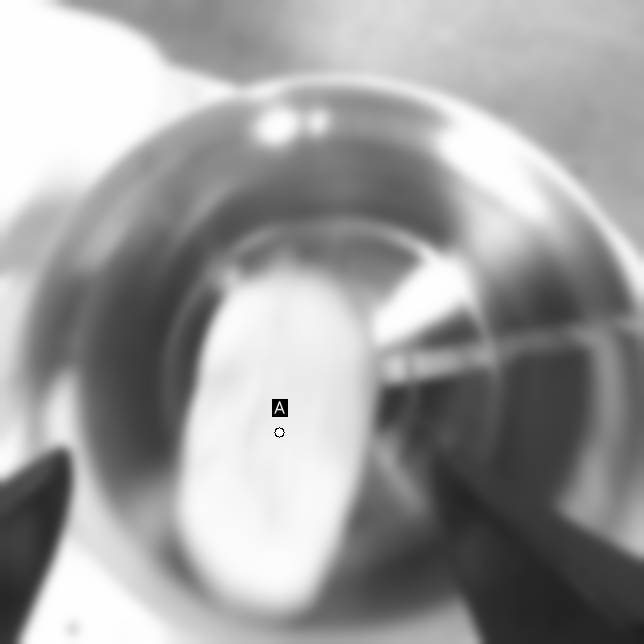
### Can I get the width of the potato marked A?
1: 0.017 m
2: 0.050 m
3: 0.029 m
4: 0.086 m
2

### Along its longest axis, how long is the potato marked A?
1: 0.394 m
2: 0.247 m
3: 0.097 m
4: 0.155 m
3

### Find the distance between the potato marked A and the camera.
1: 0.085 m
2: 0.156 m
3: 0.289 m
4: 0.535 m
2

